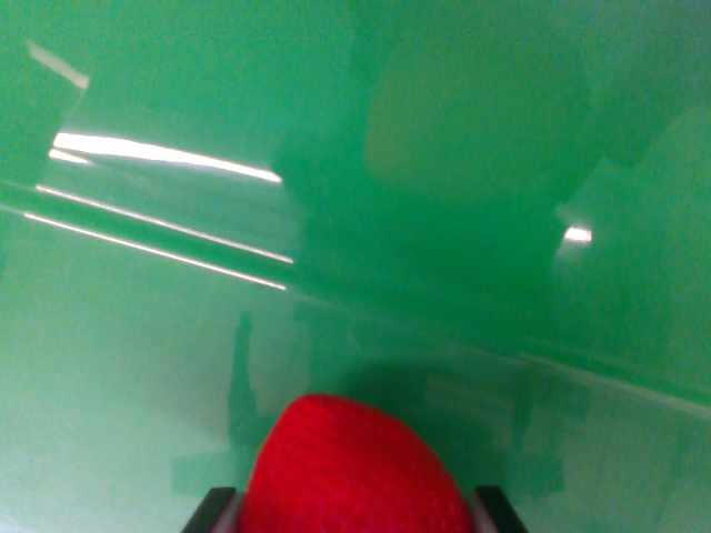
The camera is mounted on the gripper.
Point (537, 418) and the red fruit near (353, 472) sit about 56 mm from each other.
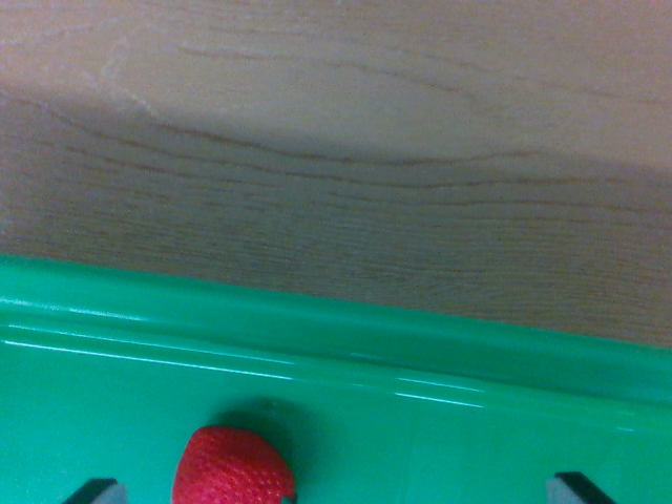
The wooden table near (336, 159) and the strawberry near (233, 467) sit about 132 mm from each other.
